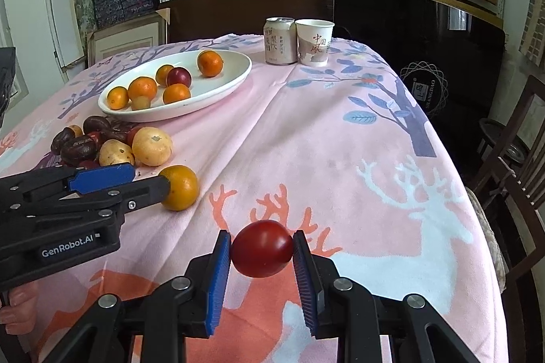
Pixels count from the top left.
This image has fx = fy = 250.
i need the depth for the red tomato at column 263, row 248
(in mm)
The camera is 108 millimetres from the red tomato at column 263, row 248.
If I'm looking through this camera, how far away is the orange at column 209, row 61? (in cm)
37.1 centimetres or so.
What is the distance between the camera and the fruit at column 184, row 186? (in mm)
The camera is 186 millimetres from the fruit at column 184, row 186.
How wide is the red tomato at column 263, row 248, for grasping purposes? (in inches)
I'd say 1.2 inches.
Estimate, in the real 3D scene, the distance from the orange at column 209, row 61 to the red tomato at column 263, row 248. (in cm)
The distance is about 35.3 centimetres.
